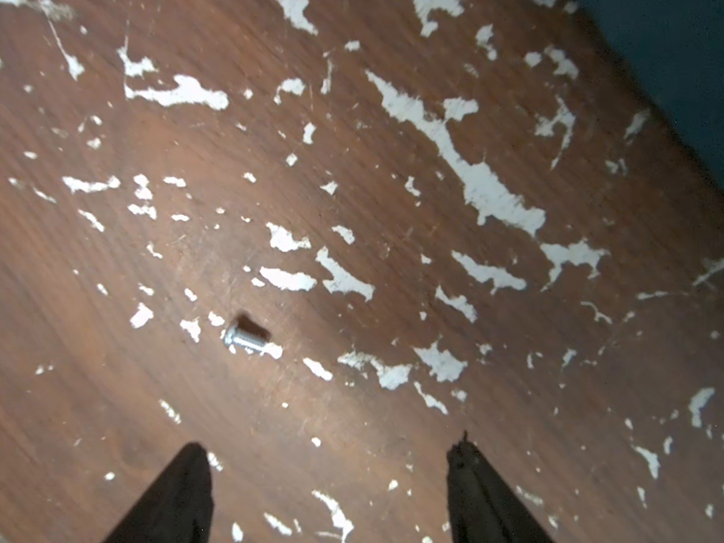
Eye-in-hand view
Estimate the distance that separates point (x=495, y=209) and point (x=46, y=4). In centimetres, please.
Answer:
Around 15.7 cm.
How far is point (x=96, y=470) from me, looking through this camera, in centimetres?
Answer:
Estimated at 15.6 cm.
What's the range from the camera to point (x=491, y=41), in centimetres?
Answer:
12.2 cm or so.
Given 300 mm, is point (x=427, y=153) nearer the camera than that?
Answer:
Yes.
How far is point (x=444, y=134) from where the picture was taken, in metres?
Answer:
Around 0.127 m.
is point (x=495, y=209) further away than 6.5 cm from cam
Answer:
Yes.
